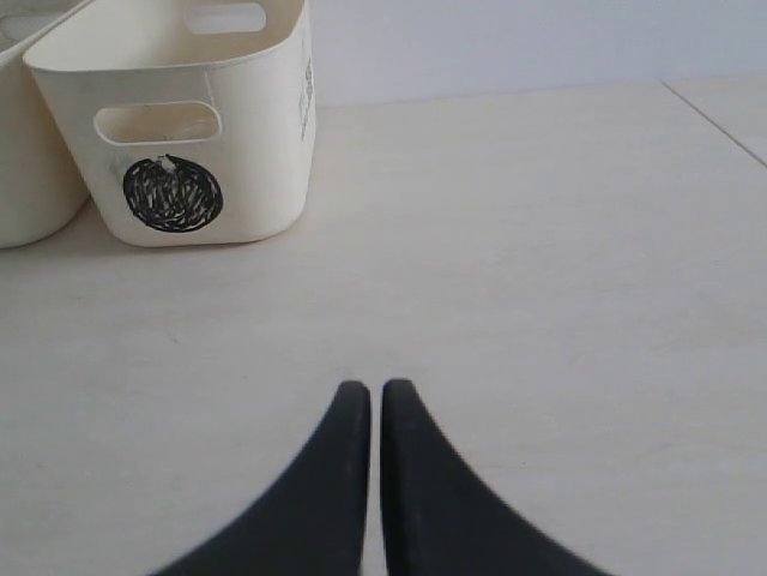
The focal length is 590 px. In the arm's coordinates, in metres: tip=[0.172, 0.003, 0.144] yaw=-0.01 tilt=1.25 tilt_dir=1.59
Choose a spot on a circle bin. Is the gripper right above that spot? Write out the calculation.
Circle bin: at (181, 120)
Going straight down, the gripper lands: below the picture
Offset right in the picture: about -0.172 m
Offset up in the picture: about 0.382 m
Picture right, in the arm's axes = (cos(yaw), sin(yaw)) = (cos(-0.01), sin(-0.01)) = (1.000, -0.010)
Picture up, in the arm's axes = (-sin(yaw), cos(yaw)) = (0.010, 1.000)
Move = offset right * picture right + offset up * picture up = -0.172 * (1.000, -0.010) + 0.382 * (0.010, 1.000) = (-0.168, 0.384) m
New position = tip + move = (0.172, 0.003) + (-0.168, 0.384) = (0.004, 0.387) m
Distance to move = sqrt((-0.168)^2 + 0.384^2) = 0.419 m
Lined up (within 0.02 m)? 0.419 >= 0.02, so no
